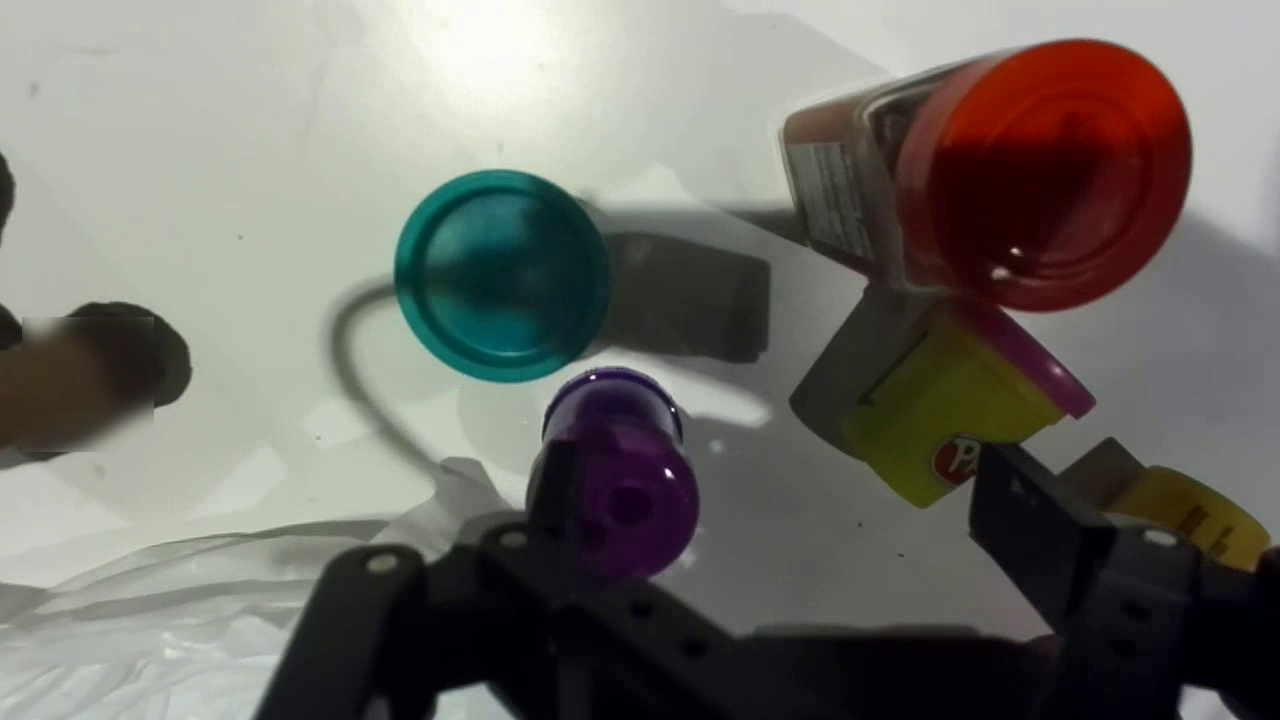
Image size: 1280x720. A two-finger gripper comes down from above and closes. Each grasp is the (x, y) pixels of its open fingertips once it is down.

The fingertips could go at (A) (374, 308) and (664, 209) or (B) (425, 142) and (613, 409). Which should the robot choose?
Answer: A

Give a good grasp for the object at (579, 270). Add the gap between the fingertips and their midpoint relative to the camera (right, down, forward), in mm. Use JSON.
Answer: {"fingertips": [[411, 167], [618, 353]], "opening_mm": 74, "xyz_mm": [-34, -27, 200]}

